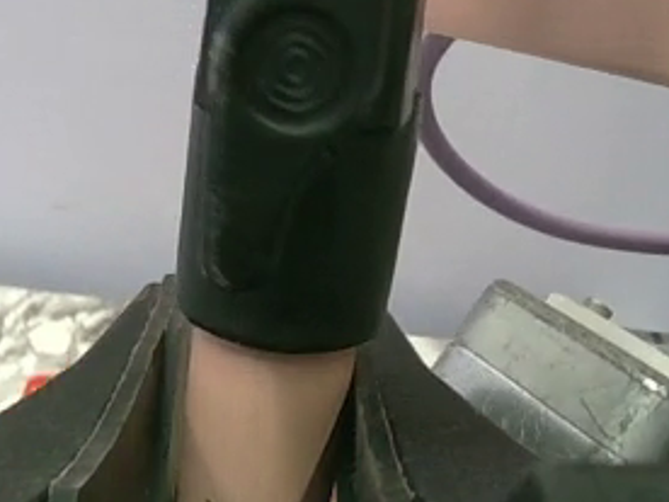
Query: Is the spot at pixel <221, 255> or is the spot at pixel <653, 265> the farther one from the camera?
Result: the spot at pixel <653, 265>
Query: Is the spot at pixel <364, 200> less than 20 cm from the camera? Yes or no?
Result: yes
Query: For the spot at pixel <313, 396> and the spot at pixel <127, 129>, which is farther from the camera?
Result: the spot at pixel <127, 129>
